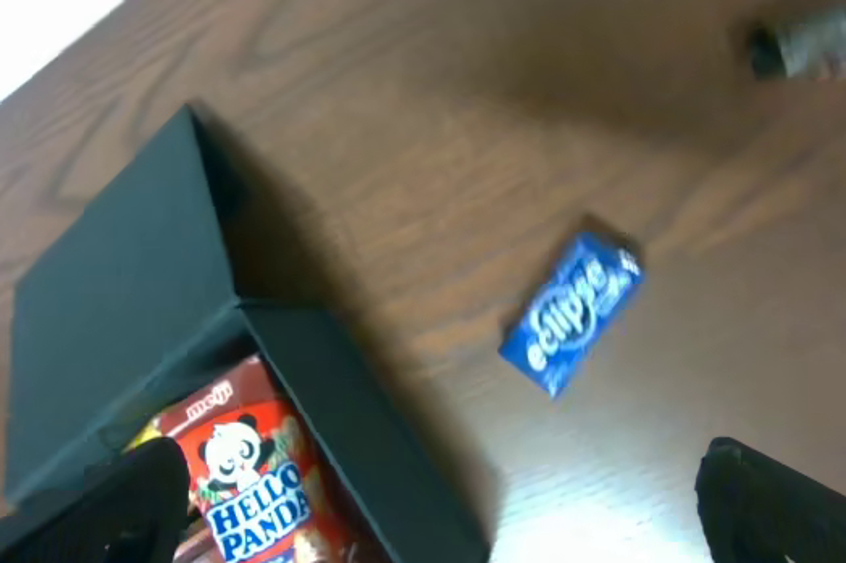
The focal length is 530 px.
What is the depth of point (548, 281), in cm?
28.2
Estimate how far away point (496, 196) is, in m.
0.301
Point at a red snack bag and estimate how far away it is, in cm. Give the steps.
Pixel: (281, 537)
Endpoints: (204, 515), (317, 459)
Size in pixels = √((317 - 204)² + (515 - 459)²) = 126 px
Actual size ≈ 5.6 cm
Distance = focal length · actual size / size in pixels = 530 · 5.6 / 126 = 23.6 cm
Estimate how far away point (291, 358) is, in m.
0.262
